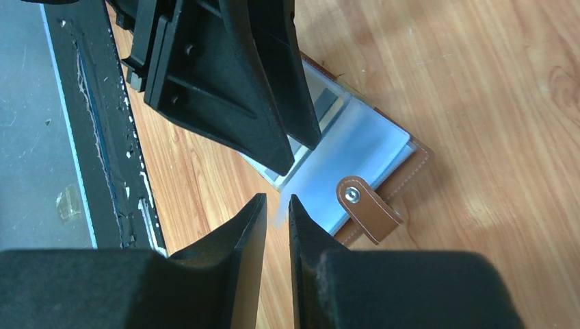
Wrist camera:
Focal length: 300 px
1. Give the depth of the card holder at 373,221 relative to the camera. Use a full sentence.
The distance from the camera to the card holder at 373,221 is 6.8 in.
2. Find the left/right offset of the card holder at 373,221 relative to the tips of the gripper. Use a full sentence.
Centering the tool tip on the card holder at 373,221 calls for a sideways translation of 2.2 in right.
